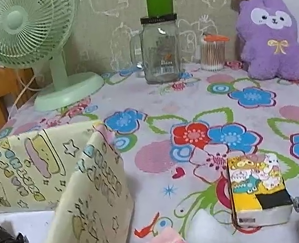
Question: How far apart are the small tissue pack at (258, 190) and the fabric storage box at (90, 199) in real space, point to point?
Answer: 14.1cm.

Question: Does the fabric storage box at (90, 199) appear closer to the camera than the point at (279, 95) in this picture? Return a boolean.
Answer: True

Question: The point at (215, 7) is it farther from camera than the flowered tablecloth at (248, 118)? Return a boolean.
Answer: True

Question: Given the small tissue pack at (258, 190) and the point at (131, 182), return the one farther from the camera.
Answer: The point at (131, 182).

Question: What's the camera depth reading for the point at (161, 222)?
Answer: 22.6cm.

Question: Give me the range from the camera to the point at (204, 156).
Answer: 30.0cm.

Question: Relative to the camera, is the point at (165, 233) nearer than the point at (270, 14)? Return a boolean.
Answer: True

